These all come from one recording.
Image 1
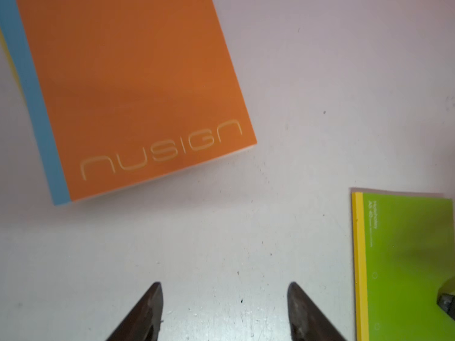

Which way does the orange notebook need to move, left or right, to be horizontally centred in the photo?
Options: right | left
right
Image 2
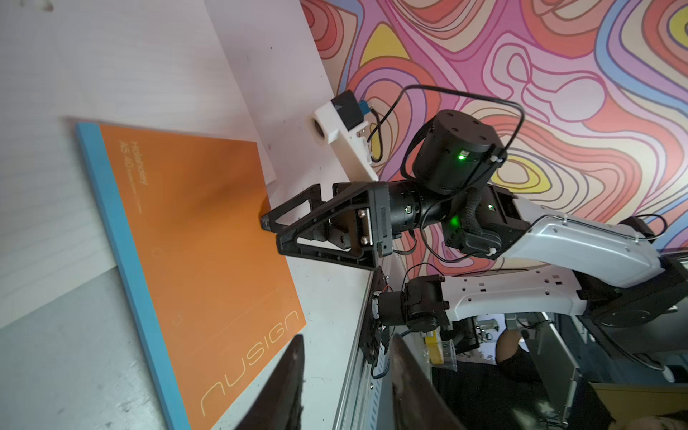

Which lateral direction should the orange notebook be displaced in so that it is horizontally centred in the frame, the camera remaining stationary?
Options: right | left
right
